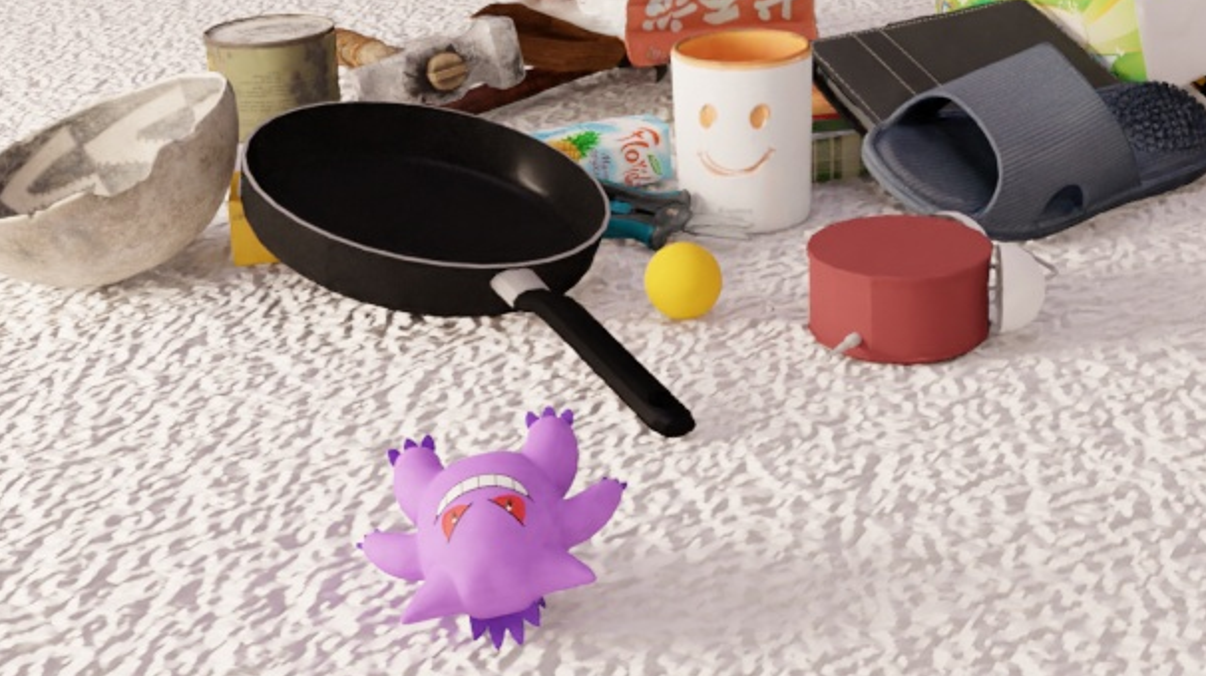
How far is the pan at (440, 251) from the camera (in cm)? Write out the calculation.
Opposite edges: (243, 216), (690, 412)
Real size ~ 25.5 cm
Size in the image = sqrt((690 - 243)**2 + (412 - 216)**2) = 488 px
Focal length ~ 1830 px
Depth = focal length * real size / size in the image = 1830 * 25.5 / 488 = 95.6 cm
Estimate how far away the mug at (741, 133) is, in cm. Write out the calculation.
Opposite edges: (741, 28), (741, 236)
Real size ~ 12.4 cm
Size in the image = 236 - 28 = 208 px
Depth = focal length * real size / size in the image = 1830 * 12.4 / 208 = 109.1 cm
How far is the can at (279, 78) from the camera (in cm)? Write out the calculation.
Opposite edges: (210, 70), (329, 18)
Real size ~ 8.9 cm
Size in the image = sqrt((329 - 210)**2 + (70 - 18)**2) = 130 px
Depth = focal length * real size / size in the image = 1830 * 8.9 / 130 = 125.3 cm
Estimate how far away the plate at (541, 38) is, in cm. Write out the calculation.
Opposite edges: (476, 12), (625, 64)
Real size ~ 11.6 cm
Size in the image = sqrt((625 - 476)**2 + (64 - 12)**2) = 158 px
Depth = focal length * real size / size in the image = 1830 * 11.6 / 158 = 134.4 cm
